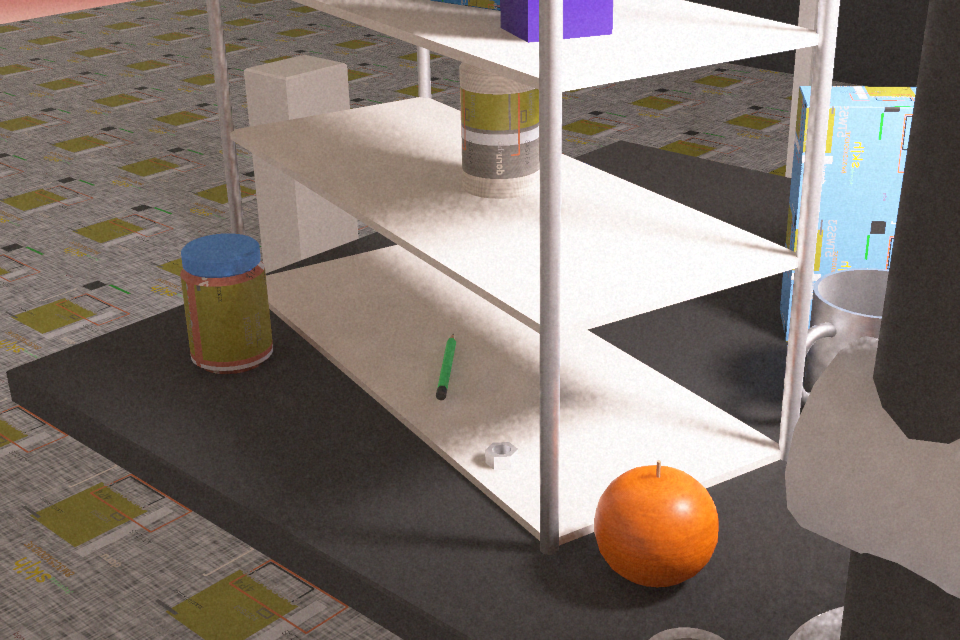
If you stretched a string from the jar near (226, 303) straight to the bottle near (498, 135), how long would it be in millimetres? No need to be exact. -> 247 mm
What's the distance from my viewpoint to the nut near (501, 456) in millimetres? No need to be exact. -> 833 mm
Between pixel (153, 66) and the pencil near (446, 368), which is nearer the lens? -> the pencil near (446, 368)
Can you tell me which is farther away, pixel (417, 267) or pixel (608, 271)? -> pixel (417, 267)
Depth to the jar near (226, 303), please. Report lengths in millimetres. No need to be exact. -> 956 mm
